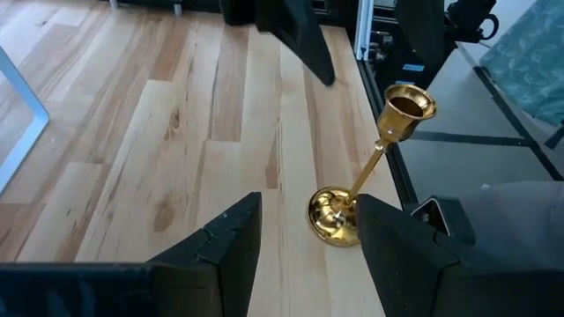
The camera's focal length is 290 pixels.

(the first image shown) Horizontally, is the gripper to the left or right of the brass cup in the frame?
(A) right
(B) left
B
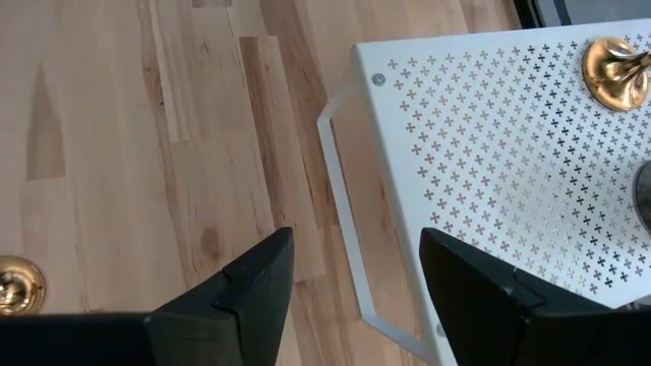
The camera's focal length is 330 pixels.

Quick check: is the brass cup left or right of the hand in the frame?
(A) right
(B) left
A
